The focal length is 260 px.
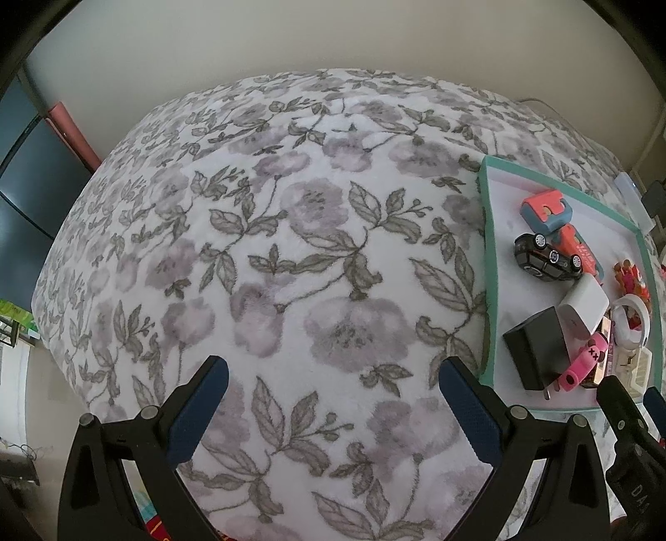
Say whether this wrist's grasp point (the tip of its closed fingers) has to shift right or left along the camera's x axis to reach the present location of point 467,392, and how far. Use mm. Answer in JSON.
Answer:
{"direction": "right", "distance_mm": 51}

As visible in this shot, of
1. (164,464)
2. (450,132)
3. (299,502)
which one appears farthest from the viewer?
(450,132)

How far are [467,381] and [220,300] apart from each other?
0.649ft

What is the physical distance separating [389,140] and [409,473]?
32.0 cm

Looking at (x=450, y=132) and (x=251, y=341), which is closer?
(x=251, y=341)

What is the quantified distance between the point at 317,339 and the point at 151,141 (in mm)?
556

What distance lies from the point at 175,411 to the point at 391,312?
158 millimetres

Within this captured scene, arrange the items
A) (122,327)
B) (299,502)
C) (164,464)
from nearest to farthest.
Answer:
(164,464)
(299,502)
(122,327)

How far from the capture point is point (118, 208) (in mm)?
307

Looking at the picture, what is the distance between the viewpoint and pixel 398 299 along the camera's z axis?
191 mm

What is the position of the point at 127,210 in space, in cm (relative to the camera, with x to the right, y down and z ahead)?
(-32.1, -11.9, 29.5)

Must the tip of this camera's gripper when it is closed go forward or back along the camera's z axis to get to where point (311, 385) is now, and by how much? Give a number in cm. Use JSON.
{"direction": "forward", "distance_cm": 4.4}

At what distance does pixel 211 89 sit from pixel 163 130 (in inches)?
6.73

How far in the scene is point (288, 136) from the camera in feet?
0.95

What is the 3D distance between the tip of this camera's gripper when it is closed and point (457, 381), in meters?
0.07

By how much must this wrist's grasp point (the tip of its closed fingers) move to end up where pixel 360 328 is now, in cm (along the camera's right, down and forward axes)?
(2.1, -0.3, 5.6)

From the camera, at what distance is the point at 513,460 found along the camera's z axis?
0.04 meters

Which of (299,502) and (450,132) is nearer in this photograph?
(299,502)

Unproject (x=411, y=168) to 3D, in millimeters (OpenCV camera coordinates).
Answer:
(84, -124, 241)

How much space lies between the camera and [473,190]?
0.22 m

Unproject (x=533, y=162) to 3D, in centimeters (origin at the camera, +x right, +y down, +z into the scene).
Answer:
(26.7, -16.3, 22.9)

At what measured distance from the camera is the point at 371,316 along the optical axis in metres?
0.19

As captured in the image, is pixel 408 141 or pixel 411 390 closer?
pixel 411 390

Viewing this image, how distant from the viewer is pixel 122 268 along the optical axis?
24.8 cm

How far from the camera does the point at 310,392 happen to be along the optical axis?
17.3 centimetres

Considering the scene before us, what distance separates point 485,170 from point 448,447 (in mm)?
239

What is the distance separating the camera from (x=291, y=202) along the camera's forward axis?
0.796ft
